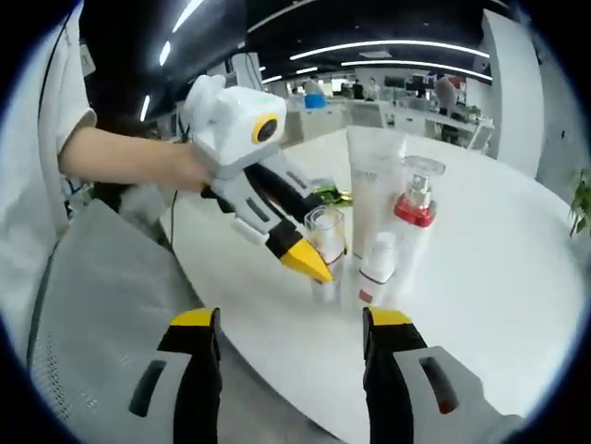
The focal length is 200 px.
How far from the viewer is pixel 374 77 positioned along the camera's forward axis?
3536mm

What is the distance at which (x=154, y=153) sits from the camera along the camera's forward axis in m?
0.168

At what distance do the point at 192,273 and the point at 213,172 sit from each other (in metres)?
0.225

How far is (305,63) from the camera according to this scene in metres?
3.852

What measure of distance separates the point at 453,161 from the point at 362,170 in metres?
0.691

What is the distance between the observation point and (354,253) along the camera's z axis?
0.812ft

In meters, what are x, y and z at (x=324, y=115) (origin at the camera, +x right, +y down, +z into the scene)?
(0.457, -1.538, 2.461)

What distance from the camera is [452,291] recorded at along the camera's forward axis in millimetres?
190

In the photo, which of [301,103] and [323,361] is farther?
[301,103]

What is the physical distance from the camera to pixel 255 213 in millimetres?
162

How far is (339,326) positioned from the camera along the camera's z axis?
0.200 meters

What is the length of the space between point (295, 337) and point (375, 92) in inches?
206.34

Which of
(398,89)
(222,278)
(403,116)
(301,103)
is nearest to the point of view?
(222,278)

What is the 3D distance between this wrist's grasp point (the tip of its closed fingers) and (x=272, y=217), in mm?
75

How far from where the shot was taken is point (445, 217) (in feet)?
1.016

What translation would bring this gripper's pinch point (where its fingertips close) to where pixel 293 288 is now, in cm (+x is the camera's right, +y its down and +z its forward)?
(-1.0, 3.2, 12.9)

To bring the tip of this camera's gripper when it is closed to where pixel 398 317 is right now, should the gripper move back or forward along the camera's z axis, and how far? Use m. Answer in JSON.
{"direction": "back", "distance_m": 0.044}

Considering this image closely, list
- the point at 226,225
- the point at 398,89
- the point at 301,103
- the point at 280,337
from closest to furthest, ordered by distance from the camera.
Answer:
the point at 280,337 → the point at 226,225 → the point at 301,103 → the point at 398,89

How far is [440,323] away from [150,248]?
0.497 metres

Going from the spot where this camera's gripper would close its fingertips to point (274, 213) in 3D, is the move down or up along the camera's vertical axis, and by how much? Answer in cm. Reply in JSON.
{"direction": "up", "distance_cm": 6.4}

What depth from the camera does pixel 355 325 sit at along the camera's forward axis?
197 mm

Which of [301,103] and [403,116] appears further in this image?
[301,103]

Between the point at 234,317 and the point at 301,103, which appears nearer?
the point at 234,317

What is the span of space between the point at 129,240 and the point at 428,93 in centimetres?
520.8

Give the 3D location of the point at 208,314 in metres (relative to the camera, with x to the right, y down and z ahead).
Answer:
(-0.049, 0.053, 0.098)

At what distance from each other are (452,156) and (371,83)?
4635 millimetres

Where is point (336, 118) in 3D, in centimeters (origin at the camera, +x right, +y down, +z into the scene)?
(59.8, -141.5, 234.2)
